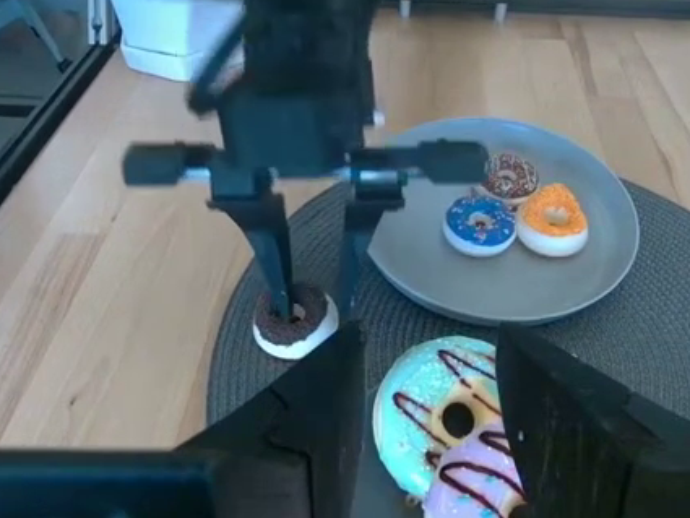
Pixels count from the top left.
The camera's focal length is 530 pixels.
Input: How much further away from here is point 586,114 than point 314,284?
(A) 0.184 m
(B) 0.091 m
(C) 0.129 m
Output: (C)
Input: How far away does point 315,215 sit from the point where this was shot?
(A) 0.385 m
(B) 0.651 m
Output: (A)
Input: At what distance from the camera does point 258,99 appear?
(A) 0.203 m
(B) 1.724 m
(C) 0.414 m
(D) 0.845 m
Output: (A)
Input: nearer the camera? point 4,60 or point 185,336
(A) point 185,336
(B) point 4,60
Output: (A)
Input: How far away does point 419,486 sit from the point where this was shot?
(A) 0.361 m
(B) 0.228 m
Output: (B)
